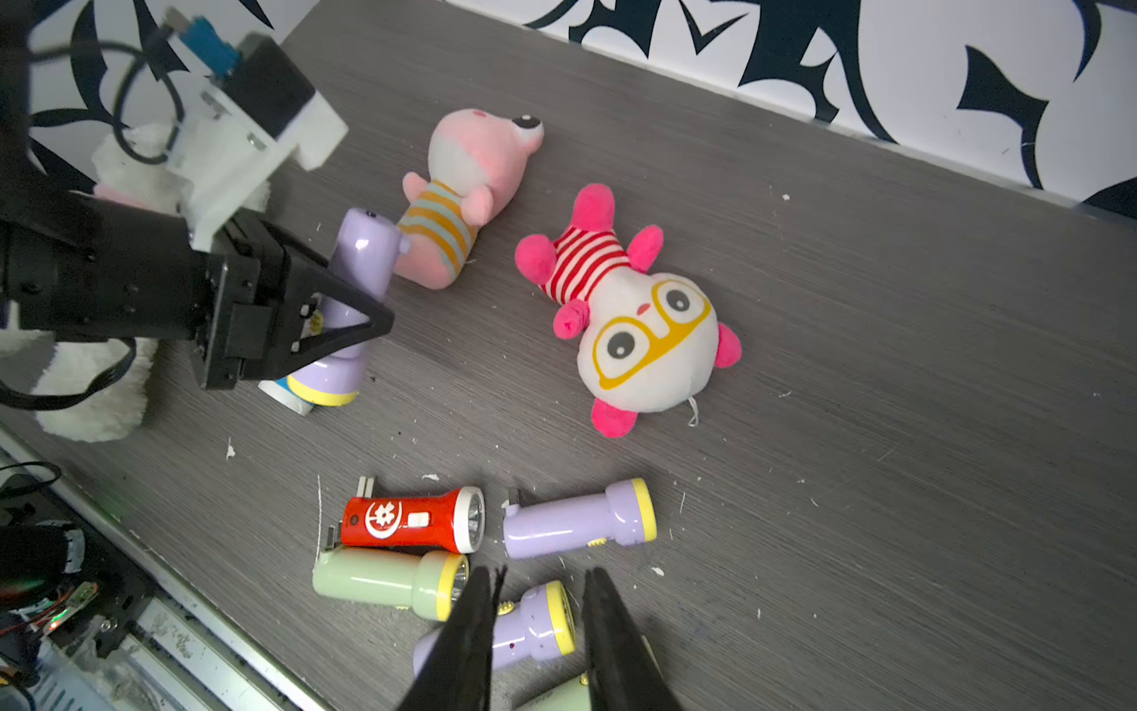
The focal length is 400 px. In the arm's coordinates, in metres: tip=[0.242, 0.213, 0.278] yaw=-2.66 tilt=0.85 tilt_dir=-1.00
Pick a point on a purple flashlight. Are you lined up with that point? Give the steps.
Purple flashlight: pixel (566, 524)
Where the gripper would land if it went straight down: (579, 547)
Offset right in the image ≈ -0.010 m
Offset up in the image ≈ 0.015 m
Image right, in the arm's axes = (cos(yaw), sin(yaw)) = (cos(-2.66), sin(-2.66)) = (-0.886, -0.463)
Image up, in the arm's axes = (-sin(yaw), cos(yaw)) = (0.463, -0.886)
Move = offset right × image right + offset up × image up = -0.010 × (-0.886, -0.463) + 0.015 × (0.463, -0.886) = (0.016, -0.009) m
New position = tip + move = (0.242, 0.213) + (0.016, -0.009) = (0.258, 0.204) m
Distance to move = √(0.016² + (-0.009)²) = 0.018 m
Lined up (within 0.02 m)? 0.018 < 0.02, so yes
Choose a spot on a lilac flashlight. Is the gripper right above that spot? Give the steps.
Lilac flashlight: pixel (373, 243)
Where the gripper would land if it went straight down: (579, 547)
Offset right in the image ≈ -0.120 m
Offset up in the image ≈ 0.164 m
Image right, in the arm's axes = (cos(yaw), sin(yaw)) = (cos(-2.66), sin(-2.66)) = (-0.886, -0.463)
Image up, in the arm's axes = (-sin(yaw), cos(yaw)) = (0.463, -0.886)
Move = offset right × image right + offset up × image up = -0.120 × (-0.886, -0.463) + 0.164 × (0.463, -0.886) = (0.182, -0.090) m
New position = tip + move = (0.242, 0.213) + (0.182, -0.090) = (0.424, 0.123) m
Distance to move = √(0.182² + (-0.090)²) = 0.203 m
Lined up (within 0.02 m)? 0.203 ≥ 0.02, so no
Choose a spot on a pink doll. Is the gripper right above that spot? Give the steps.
Pink doll: pixel (657, 342)
Where the gripper would land if it went straight down: (579, 547)
Offset right in the image ≈ 0.064 m
Offset up in the image ≈ 0.137 m
Image right, in the arm's axes = (cos(yaw), sin(yaw)) = (cos(-2.66), sin(-2.66)) = (-0.886, -0.463)
Image up, in the arm's axes = (-sin(yaw), cos(yaw)) = (0.463, -0.886)
Move = offset right × image right + offset up × image up = 0.064 × (-0.886, -0.463) + 0.137 × (0.463, -0.886) = (0.007, -0.151) m
New position = tip + move = (0.242, 0.213) + (0.007, -0.151) = (0.249, 0.062) m
Distance to move = √(0.007² + (-0.151)²) = 0.151 m
Lined up (within 0.02 m)? 0.151 ≥ 0.02, so no
